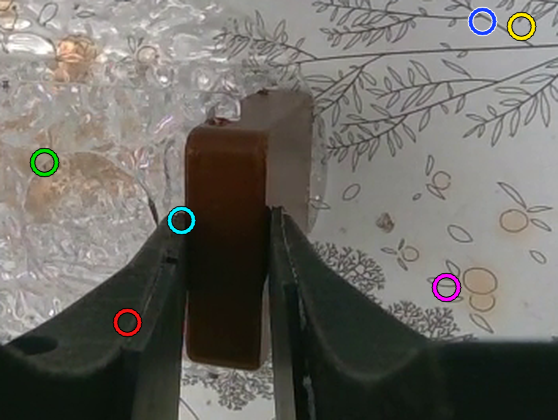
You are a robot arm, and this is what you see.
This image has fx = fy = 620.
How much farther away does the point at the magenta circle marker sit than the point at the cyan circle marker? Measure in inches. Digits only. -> 3.3
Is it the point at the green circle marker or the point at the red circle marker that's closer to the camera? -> point at the red circle marker
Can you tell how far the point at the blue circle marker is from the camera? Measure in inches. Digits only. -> 7.6
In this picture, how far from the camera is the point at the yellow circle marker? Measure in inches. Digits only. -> 7.5
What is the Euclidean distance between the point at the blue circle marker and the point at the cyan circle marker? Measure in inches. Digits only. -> 4.6
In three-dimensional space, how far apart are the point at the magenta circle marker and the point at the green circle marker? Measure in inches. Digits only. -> 5.9
